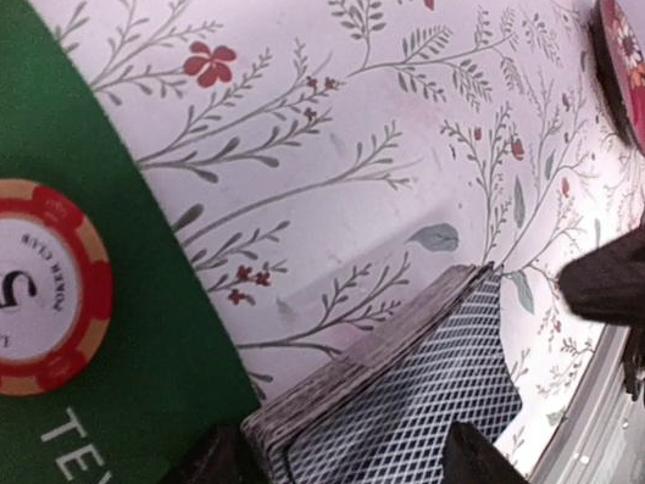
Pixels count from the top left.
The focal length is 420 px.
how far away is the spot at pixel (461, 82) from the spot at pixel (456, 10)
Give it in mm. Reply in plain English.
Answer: The estimated distance from the spot at pixel (461, 82) to the spot at pixel (456, 10) is 37 mm.
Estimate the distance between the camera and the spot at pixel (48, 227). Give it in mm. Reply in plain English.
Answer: From the viewpoint of this photo, the spot at pixel (48, 227) is 65 mm away.
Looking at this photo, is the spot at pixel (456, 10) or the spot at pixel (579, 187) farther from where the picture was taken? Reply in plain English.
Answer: In this photo, of the spot at pixel (456, 10) and the spot at pixel (579, 187), the more distant one is the spot at pixel (579, 187).
